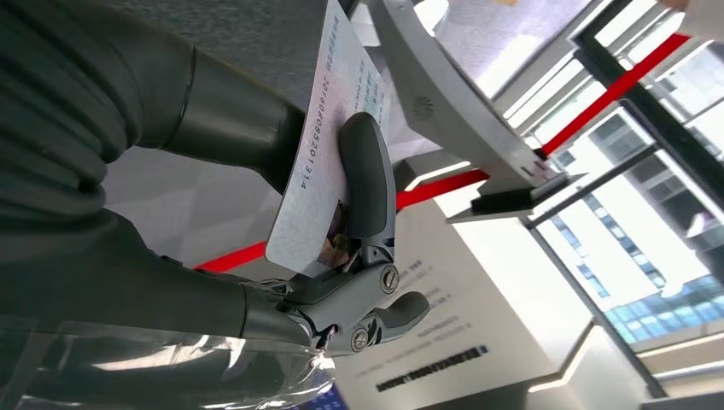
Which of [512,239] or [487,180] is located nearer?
[487,180]

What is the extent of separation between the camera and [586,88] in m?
3.827

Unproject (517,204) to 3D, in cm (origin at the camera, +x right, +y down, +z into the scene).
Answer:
(48.5, -1.6, 113.9)

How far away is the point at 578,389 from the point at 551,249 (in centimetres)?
146.9

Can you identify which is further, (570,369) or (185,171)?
(570,369)

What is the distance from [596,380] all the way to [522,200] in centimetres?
285.4

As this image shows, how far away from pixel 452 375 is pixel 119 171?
11.026 ft

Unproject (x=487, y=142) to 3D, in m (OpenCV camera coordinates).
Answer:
(0.431, -0.233, 1.262)

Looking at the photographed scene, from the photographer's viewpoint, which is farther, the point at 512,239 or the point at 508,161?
the point at 512,239

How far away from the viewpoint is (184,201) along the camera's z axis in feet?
6.586

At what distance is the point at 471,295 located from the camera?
10.864 feet

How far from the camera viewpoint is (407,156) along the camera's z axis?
3486 millimetres

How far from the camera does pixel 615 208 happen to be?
3580 mm

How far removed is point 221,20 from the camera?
47.90 inches

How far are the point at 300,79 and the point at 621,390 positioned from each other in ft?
12.134

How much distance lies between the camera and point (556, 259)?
12.675ft

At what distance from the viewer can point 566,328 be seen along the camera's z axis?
3.293 metres
